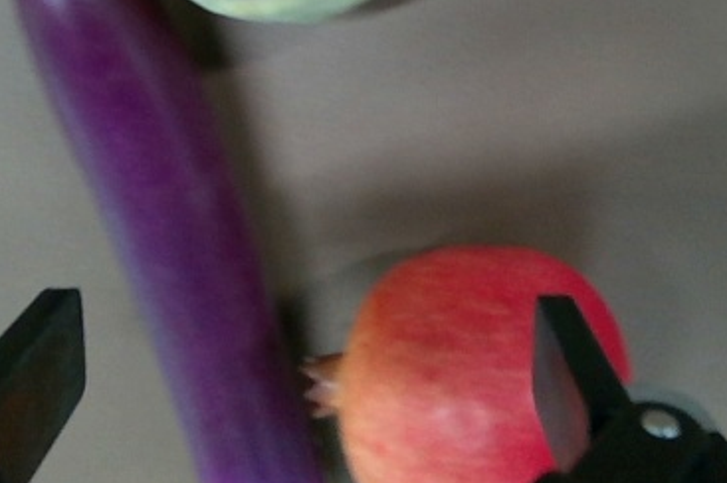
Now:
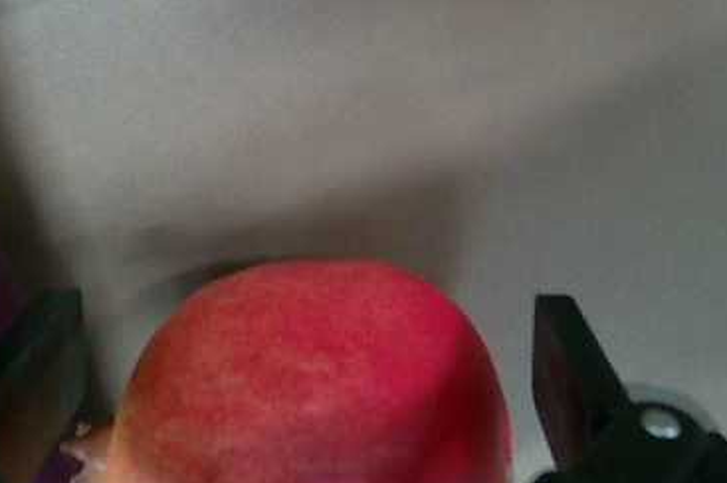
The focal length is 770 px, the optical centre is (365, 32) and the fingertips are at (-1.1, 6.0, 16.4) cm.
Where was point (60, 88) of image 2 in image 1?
[294, 111]
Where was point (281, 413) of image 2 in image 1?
[477, 339]
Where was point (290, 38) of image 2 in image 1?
[467, 78]
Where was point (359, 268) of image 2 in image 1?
[517, 250]
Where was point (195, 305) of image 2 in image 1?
[403, 269]
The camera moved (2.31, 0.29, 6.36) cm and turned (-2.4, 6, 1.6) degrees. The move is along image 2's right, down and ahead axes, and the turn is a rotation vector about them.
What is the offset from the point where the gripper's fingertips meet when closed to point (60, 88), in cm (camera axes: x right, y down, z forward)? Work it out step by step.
Match in image 1: (294, 111)
Lens distortion: small
With the camera's turn undone = (294, 111) rotated by (2.4, -6, -1.6) degrees = (214, 83)
Shift in x = 214 − 60 = 154 px
Pixels from centre = 214 − 365 = -151 px
Depth = (focal length × move right − pixels from centre × move ahead) ÷ shift = (770 × 2.31 − (-151) × 6.36) ÷ 154 = (1778.7 − (-960.36)) ÷ 154 = 2739.06 ÷ 154 = 17.8 cm
Right of the camera = (x − centre x) × depth ÷ focal length = (60 − 365) × 17.8 ÷ 770 = -7.1 cm
Down from the camera = (y − centre y) × depth ÷ focal length = (88 − 32) × 17.8 ÷ 770 = 1.3 cm
From the fingertips = (right, down, depth) − fingertips = (-7.1, 1.3, 17.8) − (-1.1, 6.0, 16.4) = (-6.0, -4.7, 1.4) cm
Is that point where the fingertips would close? no
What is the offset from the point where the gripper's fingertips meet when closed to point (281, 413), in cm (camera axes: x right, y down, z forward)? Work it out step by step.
Match in image 1: (477, 339)
Lens distortion: small
With the camera's turn undone = (477, 339) rotated by (2.4, -6, -1.6) degrees = (402, 297)
Shift in x = 402 − 281 = 121 px
Pixels from centre = 402 − 365 = 37 px
Depth = (focal length × move right − pixels from centre × move ahead) ÷ shift = (770 × 2.31 − 37 × 6.36) ÷ 121 = (1778.7 − 235.32) ÷ 121 = 1543.38 ÷ 121 = 12.8 cm
Right of the camera = (x − centre x) × depth ÷ focal length = (281 − 365) × 12.8 ÷ 770 = -1.4 cm
Down from the camera = (y − centre y) × depth ÷ focal length = (413 − 32) × 12.8 ÷ 770 = 6.3 cm
From the fingertips = (right, down, depth) − fingertips = (-1.4, 6.3, 12.8) − (-1.1, 6.0, 16.4) = (-0.3, 0.3, -3.6) cm
Is that point where the fingertips would close? maybe
